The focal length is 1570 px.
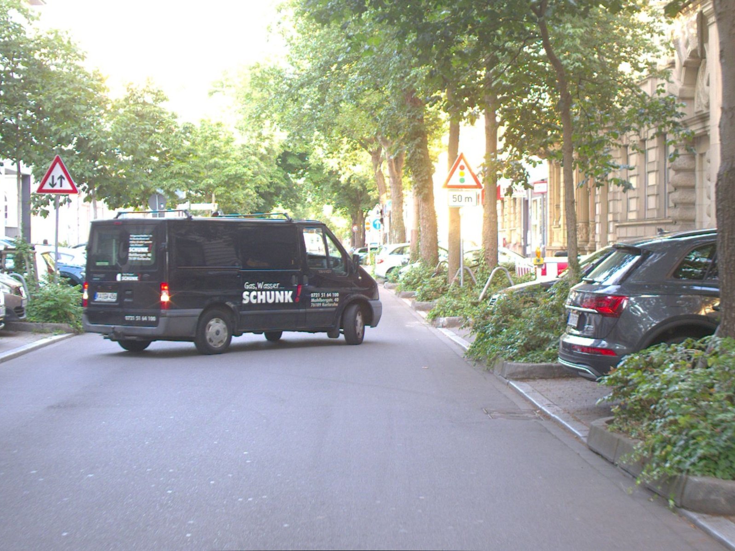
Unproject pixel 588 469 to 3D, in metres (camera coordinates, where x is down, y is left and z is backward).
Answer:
(1.38, -1.58, -11.34)

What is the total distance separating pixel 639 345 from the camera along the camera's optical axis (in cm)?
1347

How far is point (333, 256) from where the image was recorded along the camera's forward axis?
2457cm

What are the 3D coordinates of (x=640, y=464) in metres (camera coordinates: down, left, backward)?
(1.24, -1.81, -10.46)

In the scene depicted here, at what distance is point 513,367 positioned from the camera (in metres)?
18.8

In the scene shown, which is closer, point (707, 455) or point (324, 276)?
point (707, 455)

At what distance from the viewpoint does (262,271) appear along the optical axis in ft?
74.4

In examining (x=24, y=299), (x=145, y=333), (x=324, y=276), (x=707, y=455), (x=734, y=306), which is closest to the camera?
(x=707, y=455)

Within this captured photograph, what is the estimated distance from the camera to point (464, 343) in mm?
25133

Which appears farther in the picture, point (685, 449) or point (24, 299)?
point (24, 299)

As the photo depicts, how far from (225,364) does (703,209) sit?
19.8 meters

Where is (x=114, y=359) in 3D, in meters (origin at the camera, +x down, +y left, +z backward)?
(1.17, 3.53, -21.86)

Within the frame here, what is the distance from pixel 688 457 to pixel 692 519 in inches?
22.7

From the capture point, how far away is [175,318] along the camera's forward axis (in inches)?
854

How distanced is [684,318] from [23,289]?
49.8ft

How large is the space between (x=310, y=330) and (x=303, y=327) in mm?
117

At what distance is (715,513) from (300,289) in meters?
15.0

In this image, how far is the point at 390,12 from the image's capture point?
20557 millimetres

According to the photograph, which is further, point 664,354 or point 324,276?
point 324,276

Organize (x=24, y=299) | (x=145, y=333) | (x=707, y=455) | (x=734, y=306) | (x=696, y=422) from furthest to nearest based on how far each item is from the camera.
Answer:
(x=24, y=299) > (x=145, y=333) > (x=734, y=306) > (x=696, y=422) > (x=707, y=455)

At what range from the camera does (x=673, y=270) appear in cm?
1364

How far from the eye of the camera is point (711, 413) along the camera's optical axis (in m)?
9.61

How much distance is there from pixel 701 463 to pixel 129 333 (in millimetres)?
13891
